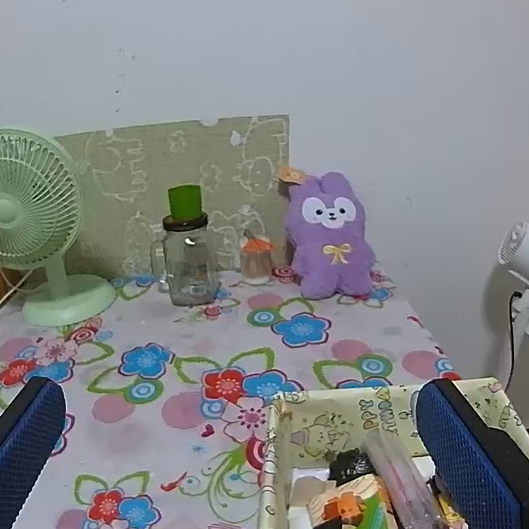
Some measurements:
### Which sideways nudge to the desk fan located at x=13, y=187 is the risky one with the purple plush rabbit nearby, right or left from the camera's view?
Right.

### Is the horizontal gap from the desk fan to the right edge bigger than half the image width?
Yes.

